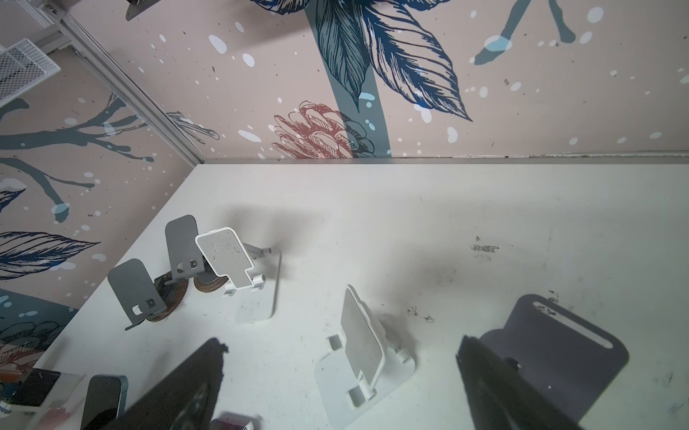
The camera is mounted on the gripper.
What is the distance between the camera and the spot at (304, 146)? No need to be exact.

58 cm

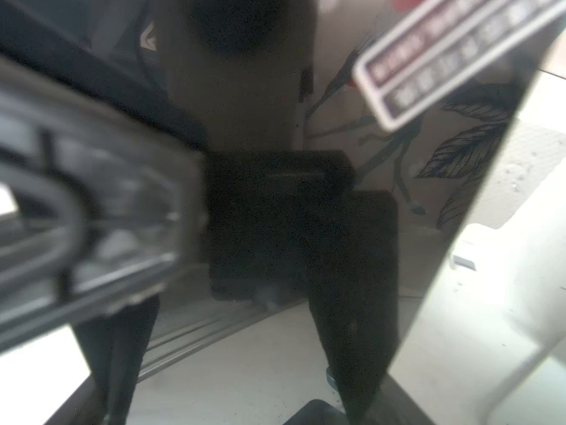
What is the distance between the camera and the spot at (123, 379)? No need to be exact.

6 cm

